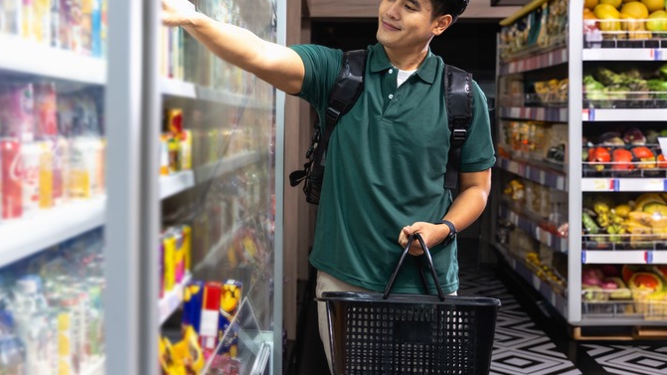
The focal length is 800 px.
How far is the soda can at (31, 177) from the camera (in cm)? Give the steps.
Edges: (30, 142), (30, 212)
Actual size ≈ 11.5 cm
Size in pixels = 212 − 142 = 70 px
Depth = focal length × actual size / size in pixels = 800 × 11.5 / 70 = 131.4 cm
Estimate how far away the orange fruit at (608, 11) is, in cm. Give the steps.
Edges: (593, 11), (619, 11)
Actual size ≈ 16.2 cm
Size in pixels = 619 − 593 = 26 px
Depth = focal length × actual size / size in pixels = 800 × 16.2 / 26 = 498.5 cm
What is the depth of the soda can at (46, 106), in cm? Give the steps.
Edges: (44, 82), (47, 136)
Actual size ≈ 9.7 cm
Size in pixels = √((47 − 44)² + (136 − 82)²) = 54 px
Depth = focal length × actual size / size in pixels = 800 × 9.7 / 54 = 143.7 cm
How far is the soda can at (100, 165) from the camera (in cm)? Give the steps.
Edges: (100, 137), (99, 193)
Actual size ≈ 9.6 cm
Size in pixels = √((100 − 99)² + (193 − 137)²) = 56 px
Depth = focal length × actual size / size in pixels = 800 × 9.6 / 56 = 137.1 cm
